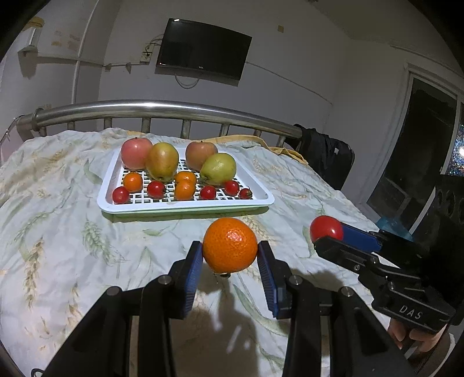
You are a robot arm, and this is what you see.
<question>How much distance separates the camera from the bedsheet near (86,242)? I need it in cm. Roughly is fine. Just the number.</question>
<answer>18</answer>
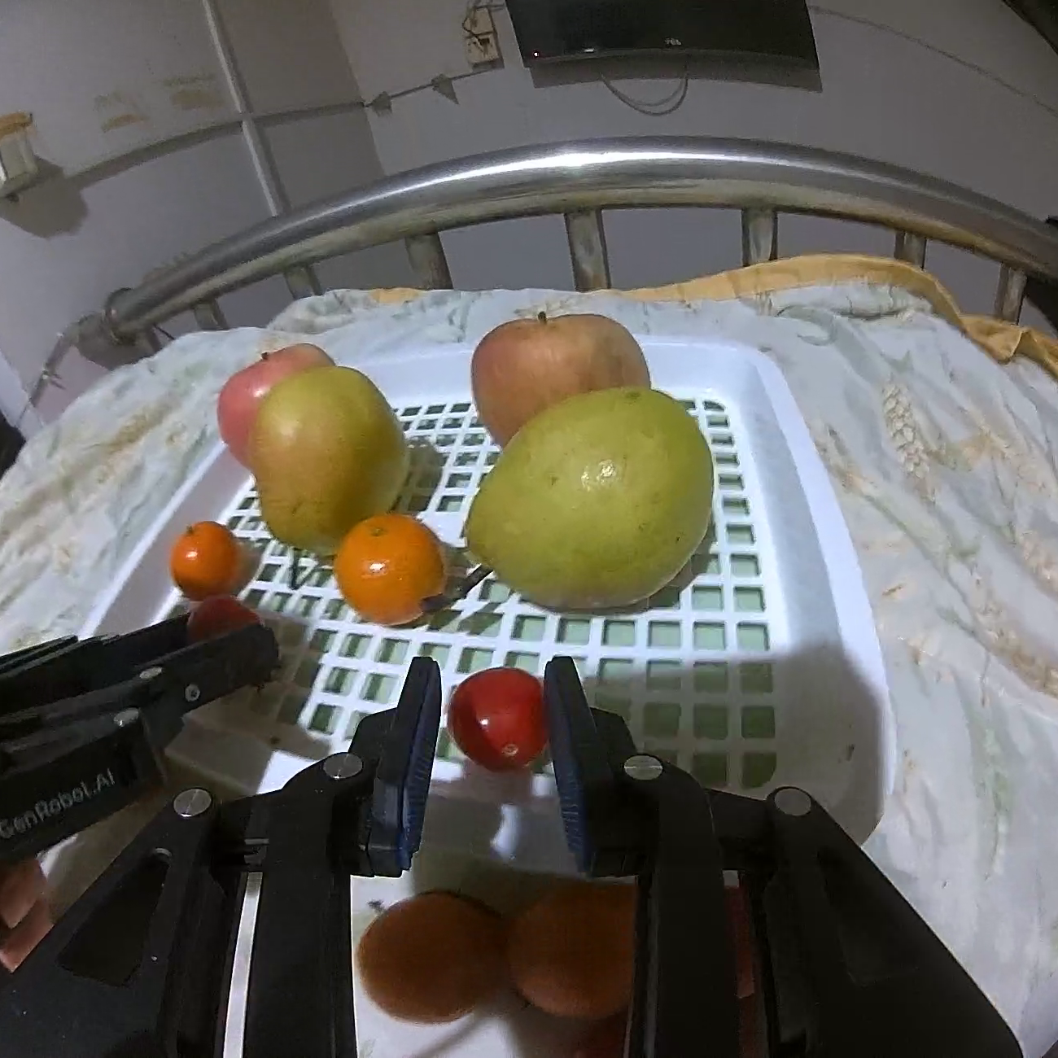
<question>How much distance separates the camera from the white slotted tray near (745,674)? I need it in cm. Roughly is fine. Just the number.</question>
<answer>14</answer>
